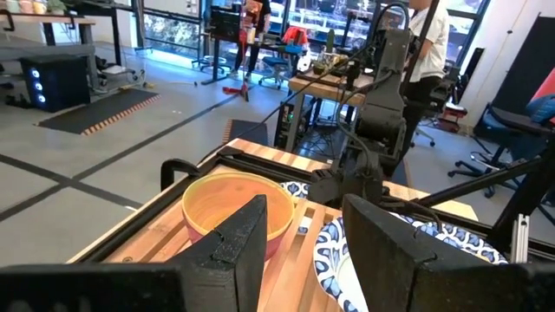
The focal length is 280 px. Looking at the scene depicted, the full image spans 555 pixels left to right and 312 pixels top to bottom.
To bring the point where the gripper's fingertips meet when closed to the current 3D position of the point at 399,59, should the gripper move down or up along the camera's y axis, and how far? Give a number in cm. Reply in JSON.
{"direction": "up", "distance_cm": 19.8}

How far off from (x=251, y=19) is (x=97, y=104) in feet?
8.901

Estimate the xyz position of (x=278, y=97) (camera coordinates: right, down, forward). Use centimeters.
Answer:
(-2.5, -103.8, 476.6)

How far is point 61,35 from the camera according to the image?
348.1 centimetres

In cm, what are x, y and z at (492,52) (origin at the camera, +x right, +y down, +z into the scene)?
(331.5, -165.7, 432.1)

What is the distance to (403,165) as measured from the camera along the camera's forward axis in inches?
126.73

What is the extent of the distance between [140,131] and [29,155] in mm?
911

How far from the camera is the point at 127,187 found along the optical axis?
80.72 inches

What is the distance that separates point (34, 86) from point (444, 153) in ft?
16.079

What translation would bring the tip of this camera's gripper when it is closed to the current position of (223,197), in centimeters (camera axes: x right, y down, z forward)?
(-8.2, 2.9, 24.3)

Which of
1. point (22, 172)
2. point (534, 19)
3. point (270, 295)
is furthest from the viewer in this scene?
point (534, 19)

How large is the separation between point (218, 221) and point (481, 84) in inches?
215.59

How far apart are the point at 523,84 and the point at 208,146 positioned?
435.8 centimetres

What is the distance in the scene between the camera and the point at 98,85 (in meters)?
3.588

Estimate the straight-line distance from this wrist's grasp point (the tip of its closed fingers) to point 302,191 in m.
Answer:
0.645

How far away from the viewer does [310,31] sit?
187.40 inches

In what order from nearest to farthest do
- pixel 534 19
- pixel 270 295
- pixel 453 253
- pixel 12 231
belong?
pixel 453 253 → pixel 270 295 → pixel 12 231 → pixel 534 19

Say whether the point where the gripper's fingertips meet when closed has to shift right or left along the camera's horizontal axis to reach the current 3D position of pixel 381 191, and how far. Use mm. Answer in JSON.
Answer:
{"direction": "right", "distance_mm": 139}

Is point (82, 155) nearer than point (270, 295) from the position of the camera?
No

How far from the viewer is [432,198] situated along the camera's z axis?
0.701 meters

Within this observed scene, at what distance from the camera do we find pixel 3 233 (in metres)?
1.526

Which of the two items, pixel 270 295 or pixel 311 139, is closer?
pixel 270 295

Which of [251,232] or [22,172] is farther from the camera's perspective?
[22,172]

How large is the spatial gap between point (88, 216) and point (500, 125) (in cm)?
389.8

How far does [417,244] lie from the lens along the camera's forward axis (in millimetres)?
65

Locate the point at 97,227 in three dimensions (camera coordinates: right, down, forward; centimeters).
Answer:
(-109.5, 41.3, 166.6)

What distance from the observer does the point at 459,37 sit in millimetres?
4416
